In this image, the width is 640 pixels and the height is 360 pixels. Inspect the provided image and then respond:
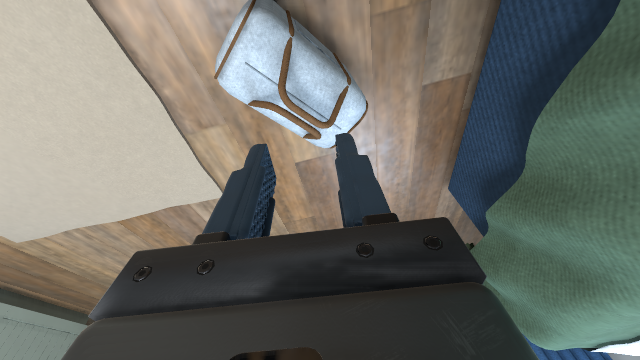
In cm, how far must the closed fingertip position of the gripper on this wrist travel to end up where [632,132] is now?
48.8

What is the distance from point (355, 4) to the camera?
54.3 centimetres

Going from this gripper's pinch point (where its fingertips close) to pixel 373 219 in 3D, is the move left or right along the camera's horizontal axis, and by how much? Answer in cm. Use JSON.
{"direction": "right", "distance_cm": 2.9}

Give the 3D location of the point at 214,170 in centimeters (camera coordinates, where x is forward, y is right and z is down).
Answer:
(82.0, -37.5, -3.4)

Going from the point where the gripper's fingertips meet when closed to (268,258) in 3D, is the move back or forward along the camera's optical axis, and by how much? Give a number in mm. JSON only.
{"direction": "back", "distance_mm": 90}

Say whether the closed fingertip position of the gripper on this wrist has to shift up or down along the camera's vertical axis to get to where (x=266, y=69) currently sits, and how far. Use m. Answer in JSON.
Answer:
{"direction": "up", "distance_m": 0.172}

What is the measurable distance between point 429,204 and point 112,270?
64.06 inches

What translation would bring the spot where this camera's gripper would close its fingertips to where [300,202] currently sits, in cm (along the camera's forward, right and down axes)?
(85.2, -7.4, 11.3)

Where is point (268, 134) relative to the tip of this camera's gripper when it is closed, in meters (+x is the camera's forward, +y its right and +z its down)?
(0.598, -0.157, -0.133)

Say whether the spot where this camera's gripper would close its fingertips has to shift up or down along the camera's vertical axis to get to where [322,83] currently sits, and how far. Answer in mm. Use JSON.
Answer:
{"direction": "up", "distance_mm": 162}

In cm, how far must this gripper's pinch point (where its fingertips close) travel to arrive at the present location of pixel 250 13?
32.9

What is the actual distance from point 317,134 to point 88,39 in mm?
563

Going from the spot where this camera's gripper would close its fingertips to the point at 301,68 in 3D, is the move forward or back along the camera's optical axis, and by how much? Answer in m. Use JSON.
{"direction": "forward", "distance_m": 0.248}

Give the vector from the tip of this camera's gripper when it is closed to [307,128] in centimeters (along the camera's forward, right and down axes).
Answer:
(24.1, -1.1, -7.3)

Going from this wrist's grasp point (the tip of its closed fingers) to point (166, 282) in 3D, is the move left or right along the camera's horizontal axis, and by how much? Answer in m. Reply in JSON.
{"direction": "left", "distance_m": 0.030}

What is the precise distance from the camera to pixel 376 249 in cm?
6.1

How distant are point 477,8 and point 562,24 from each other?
20.8 cm

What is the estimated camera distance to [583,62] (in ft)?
1.196

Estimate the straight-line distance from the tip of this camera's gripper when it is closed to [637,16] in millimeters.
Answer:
503

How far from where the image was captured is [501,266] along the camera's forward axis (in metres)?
0.677
